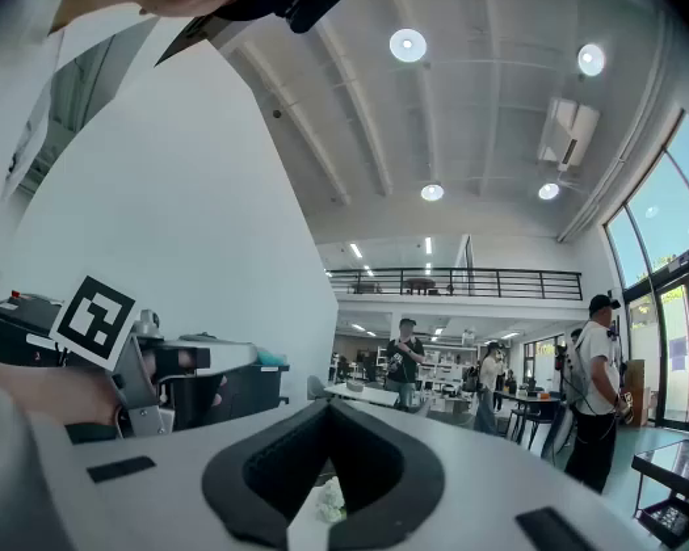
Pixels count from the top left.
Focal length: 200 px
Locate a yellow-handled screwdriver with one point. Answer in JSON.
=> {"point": null}
What's the depth of the railed balcony at (471,281) in this frame (feet)? Answer in JSON.
=> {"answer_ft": 15.8}
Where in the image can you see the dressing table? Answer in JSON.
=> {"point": null}
